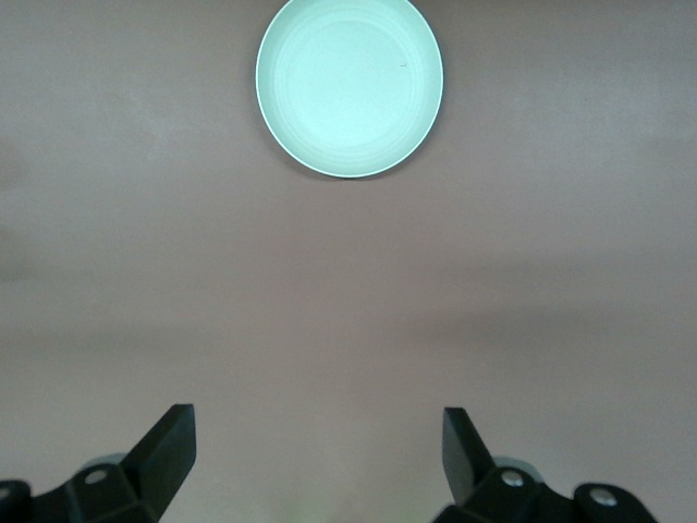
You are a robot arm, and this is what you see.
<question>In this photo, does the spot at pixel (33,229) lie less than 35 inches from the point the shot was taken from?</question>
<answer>yes</answer>
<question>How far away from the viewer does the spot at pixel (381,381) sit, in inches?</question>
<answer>roughly 24.2 inches</answer>
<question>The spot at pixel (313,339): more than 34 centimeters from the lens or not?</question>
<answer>yes</answer>
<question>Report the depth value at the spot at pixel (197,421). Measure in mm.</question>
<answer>roughly 621 millimeters</answer>
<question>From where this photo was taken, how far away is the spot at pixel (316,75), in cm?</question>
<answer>roughly 52.1 centimeters</answer>
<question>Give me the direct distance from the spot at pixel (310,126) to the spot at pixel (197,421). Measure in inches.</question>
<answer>roughly 17.8 inches</answer>
